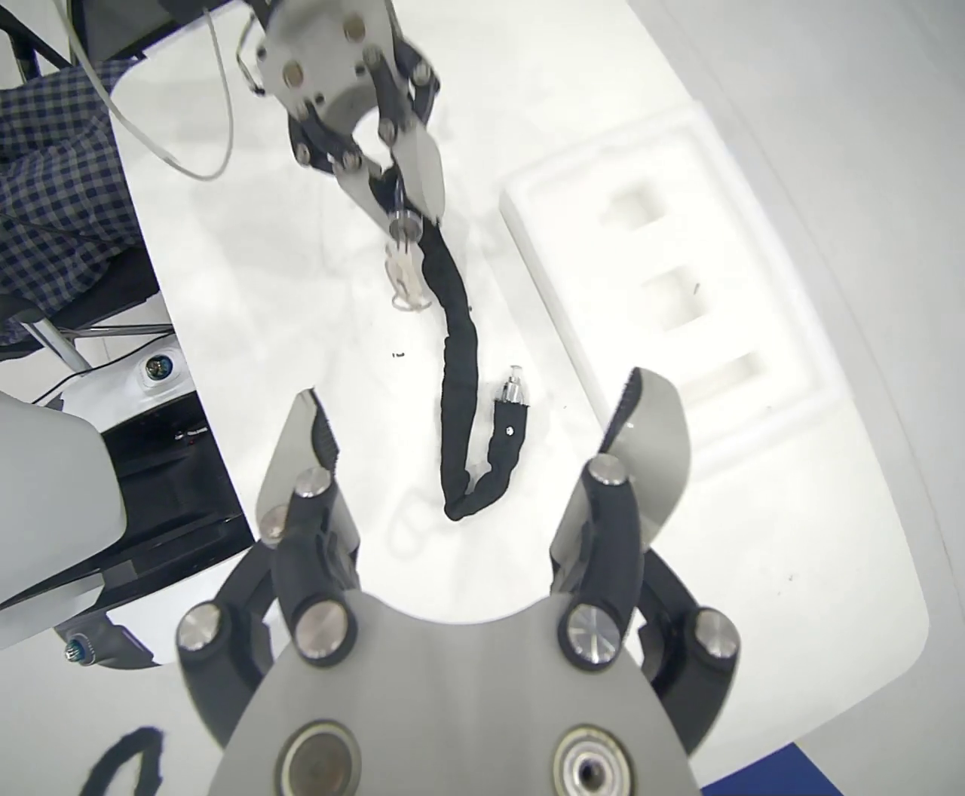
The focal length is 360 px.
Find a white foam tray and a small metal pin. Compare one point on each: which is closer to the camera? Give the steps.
White foam tray: pixel (758, 249), depth ≈ 31.8 cm
Small metal pin: pixel (515, 393), depth ≈ 35.0 cm
Compare the depths: 31.8 < 35.0
Closer: white foam tray
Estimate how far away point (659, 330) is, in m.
0.322
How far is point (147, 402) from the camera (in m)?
0.626
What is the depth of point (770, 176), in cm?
95.2
